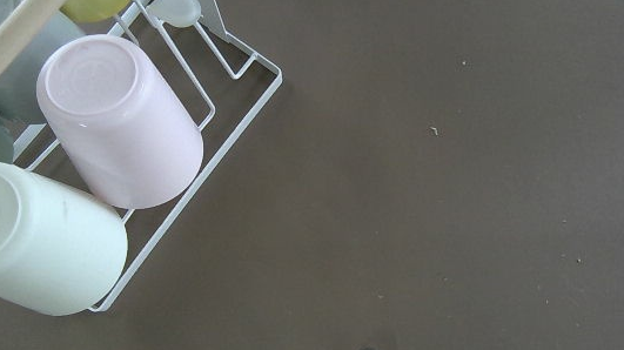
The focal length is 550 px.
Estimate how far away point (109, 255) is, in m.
0.311
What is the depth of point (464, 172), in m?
0.433
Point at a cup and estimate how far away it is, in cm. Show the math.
Location: (41, 244)
Endpoints: (9, 301), (54, 181)
Size in pixels = sqrt((54 - 9)^2 + (301 - 181)^2) = 128 px
Real size ≈ 6.5 cm
Distance from the camera = focal length * real size / size in pixels = 550 * 6.5 / 128 = 27.9 cm
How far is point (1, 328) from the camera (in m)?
0.402
